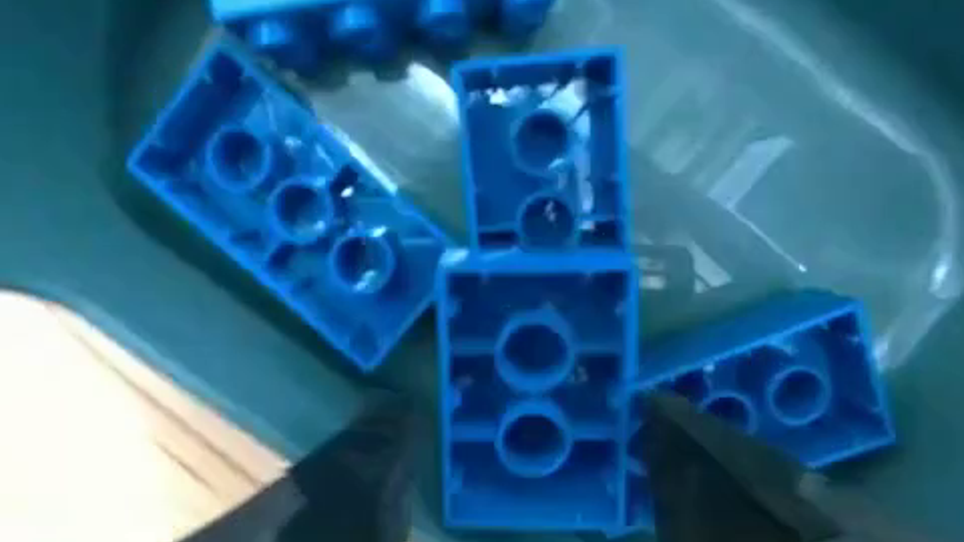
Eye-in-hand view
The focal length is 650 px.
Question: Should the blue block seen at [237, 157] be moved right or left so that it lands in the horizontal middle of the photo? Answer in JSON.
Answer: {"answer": "right"}

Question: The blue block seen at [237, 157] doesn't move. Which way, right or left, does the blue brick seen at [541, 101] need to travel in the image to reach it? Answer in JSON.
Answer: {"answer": "left"}

